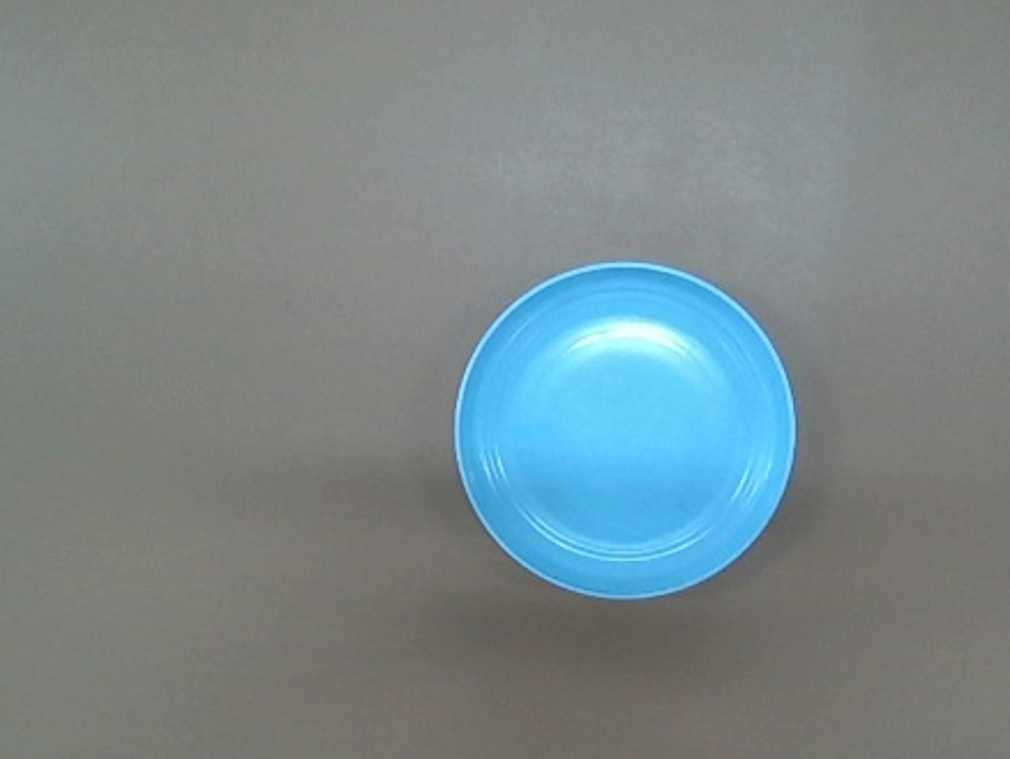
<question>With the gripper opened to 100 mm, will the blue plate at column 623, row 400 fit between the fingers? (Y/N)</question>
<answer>N.</answer>
